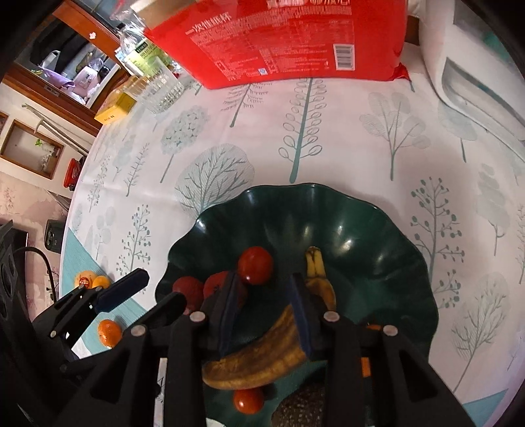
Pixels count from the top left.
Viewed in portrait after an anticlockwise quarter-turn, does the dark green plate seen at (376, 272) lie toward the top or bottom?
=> top
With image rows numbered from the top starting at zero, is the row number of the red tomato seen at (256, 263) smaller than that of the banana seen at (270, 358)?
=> yes
